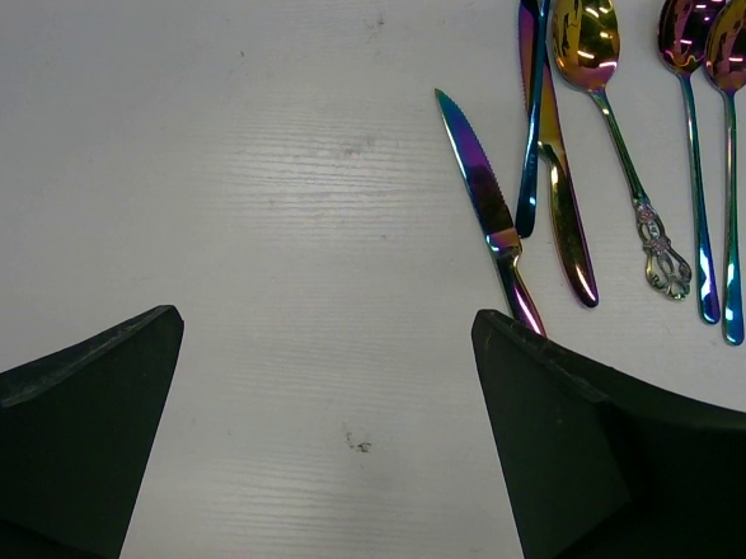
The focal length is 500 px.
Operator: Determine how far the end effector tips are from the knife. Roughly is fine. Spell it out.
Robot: eight inches
